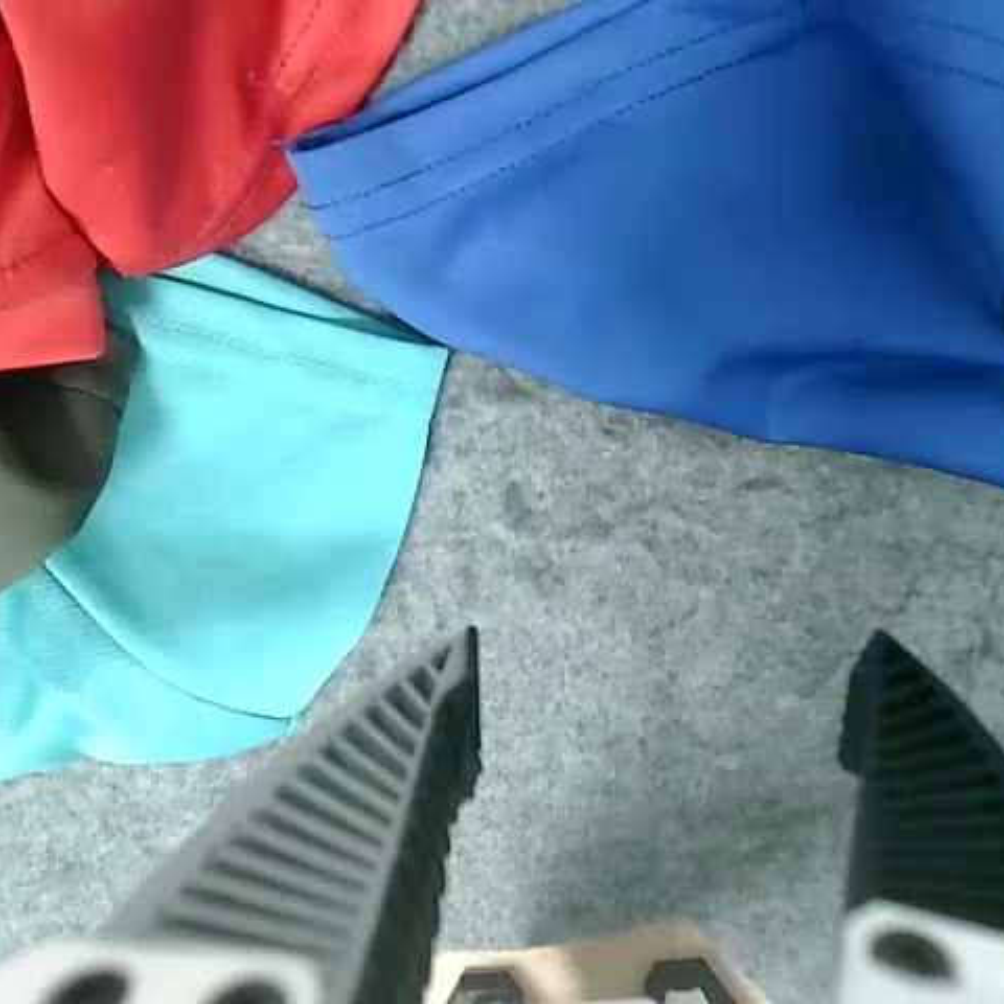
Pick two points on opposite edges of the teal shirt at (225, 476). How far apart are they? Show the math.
True size: about 12.7 cm
Endpoints: (61, 763), (327, 299)
Size in pixels = sqrt((327 - 61)^2 + (763 - 299)^2) = 535 px
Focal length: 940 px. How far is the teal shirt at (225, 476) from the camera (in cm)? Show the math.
Depth = focal length * true size / size in pixels = 940 * 12.7 / 535 = 22.3 cm
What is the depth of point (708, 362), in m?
0.22
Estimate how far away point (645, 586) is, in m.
0.23
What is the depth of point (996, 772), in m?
0.10
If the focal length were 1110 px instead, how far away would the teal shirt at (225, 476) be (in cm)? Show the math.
Depth = focal length * true size / size in pixels = 1110 * 12.7 / 535 = 26.3 cm
